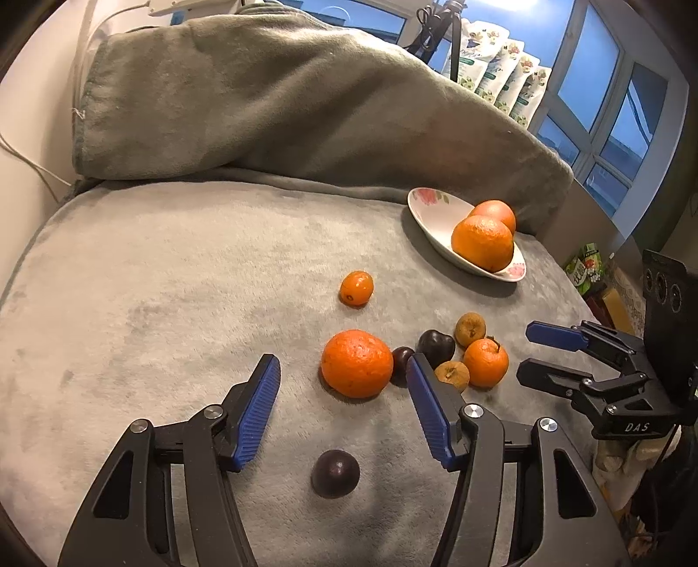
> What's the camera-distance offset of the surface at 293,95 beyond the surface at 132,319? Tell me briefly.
By about 82 mm.
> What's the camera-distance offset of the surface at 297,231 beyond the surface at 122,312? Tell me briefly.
By about 109 mm.
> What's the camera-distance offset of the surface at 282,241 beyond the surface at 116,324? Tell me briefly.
By about 101 mm.
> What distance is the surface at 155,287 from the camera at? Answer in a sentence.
It's 155 mm away.
